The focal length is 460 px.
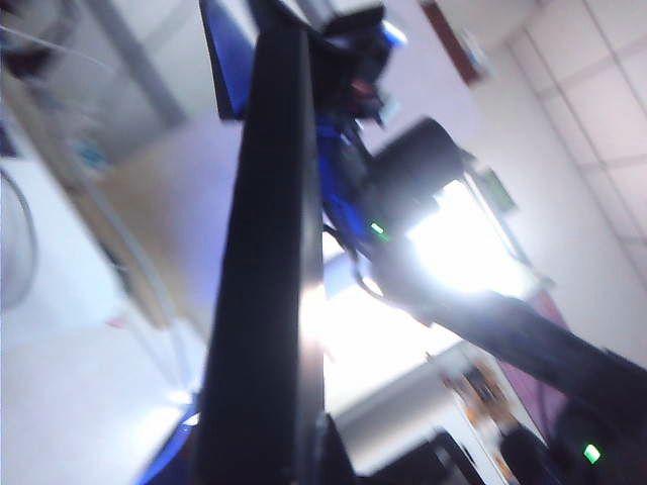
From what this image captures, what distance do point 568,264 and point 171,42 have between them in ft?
10.71

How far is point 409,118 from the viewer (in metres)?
0.57

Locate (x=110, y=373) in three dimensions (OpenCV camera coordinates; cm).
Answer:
(-21.5, 12.6, 44.9)

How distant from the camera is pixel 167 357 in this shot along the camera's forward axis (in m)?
0.57

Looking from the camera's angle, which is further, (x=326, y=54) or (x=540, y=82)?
(x=540, y=82)

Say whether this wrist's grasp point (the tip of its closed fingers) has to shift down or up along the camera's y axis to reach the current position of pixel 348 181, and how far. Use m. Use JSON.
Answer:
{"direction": "up", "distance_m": 0.083}

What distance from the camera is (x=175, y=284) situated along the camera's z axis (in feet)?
1.89

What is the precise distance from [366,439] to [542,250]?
1782mm

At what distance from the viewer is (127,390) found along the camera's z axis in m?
0.46

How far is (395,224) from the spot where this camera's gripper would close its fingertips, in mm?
275

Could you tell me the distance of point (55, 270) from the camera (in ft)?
1.17

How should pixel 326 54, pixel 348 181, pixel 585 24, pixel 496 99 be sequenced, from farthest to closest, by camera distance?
pixel 496 99 > pixel 585 24 > pixel 348 181 > pixel 326 54

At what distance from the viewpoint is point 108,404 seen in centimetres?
42.0

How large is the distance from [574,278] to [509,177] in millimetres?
890

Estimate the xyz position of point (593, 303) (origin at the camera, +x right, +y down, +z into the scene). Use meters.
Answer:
(1.893, 0.434, 3.337)

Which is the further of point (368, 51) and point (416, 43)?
point (416, 43)

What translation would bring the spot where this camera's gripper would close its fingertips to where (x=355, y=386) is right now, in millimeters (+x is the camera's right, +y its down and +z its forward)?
(169, 942, 3053)

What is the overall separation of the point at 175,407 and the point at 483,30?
260.2 cm

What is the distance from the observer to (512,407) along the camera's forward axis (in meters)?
3.10

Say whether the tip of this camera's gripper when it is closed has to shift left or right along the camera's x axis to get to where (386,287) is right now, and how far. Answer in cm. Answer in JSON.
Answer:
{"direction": "right", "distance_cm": 5.3}

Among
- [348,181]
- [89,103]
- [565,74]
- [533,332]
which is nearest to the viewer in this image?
[348,181]

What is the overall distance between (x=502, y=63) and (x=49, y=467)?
3289 mm

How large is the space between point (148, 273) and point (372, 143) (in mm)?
320

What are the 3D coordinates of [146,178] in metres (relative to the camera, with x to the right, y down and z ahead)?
(-0.228, -0.080, 0.564)

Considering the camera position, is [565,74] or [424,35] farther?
[565,74]

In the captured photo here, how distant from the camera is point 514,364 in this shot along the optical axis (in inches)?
14.64

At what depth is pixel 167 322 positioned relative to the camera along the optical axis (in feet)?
1.90
